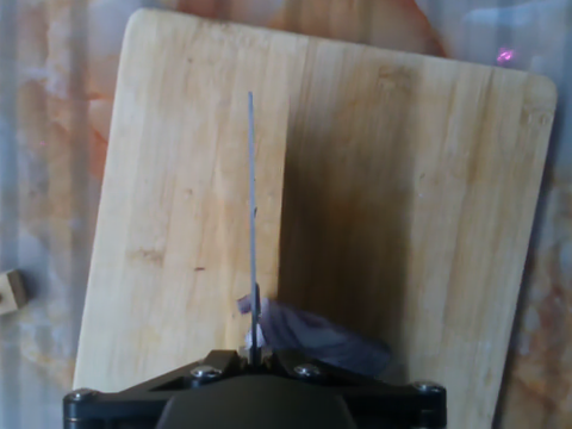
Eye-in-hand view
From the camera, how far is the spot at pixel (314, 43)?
Approx. 28.8 centimetres
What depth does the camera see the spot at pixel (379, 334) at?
Approx. 30.3 centimetres
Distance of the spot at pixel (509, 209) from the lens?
Approx. 30.0 centimetres
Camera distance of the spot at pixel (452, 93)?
Approx. 29.4 centimetres
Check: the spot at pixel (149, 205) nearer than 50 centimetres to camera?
Yes
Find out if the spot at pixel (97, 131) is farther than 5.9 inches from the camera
Yes
